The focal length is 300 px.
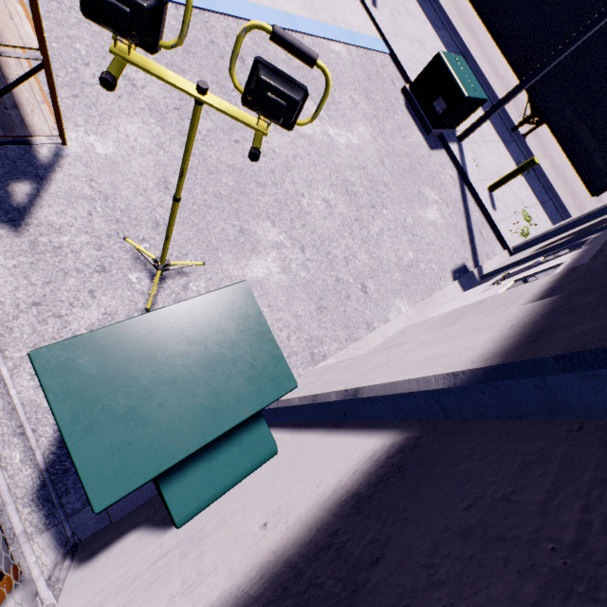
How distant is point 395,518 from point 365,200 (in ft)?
18.6

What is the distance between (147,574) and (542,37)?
15356 millimetres

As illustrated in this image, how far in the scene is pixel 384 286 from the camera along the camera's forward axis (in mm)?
5344

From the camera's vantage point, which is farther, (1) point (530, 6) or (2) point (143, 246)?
(1) point (530, 6)

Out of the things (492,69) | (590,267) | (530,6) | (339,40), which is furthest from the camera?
(492,69)

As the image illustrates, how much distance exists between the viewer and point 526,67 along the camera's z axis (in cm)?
1024

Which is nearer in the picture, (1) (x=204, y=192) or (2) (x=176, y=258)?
(2) (x=176, y=258)

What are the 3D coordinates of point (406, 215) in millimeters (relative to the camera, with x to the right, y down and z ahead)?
(2171, -1851, 6402)

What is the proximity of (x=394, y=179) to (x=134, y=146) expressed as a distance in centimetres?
501

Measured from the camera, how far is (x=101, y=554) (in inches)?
77.9

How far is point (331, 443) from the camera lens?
188 cm

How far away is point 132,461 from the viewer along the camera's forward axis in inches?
63.1

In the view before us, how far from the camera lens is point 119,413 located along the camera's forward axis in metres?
1.64

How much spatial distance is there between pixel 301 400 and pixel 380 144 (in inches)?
251

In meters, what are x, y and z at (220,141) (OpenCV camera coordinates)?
(-1.27, -2.47, 4.63)

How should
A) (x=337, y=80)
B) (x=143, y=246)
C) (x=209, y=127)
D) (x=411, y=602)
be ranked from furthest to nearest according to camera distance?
(x=337, y=80)
(x=209, y=127)
(x=143, y=246)
(x=411, y=602)

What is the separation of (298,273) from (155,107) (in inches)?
121

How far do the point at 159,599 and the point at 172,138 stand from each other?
15.7 feet

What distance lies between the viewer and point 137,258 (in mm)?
3482

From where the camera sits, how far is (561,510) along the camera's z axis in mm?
754

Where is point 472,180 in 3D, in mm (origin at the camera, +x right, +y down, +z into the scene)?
(4593, -3332, 8234)

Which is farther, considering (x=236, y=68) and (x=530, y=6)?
(x=530, y=6)

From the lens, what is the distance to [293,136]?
5492mm
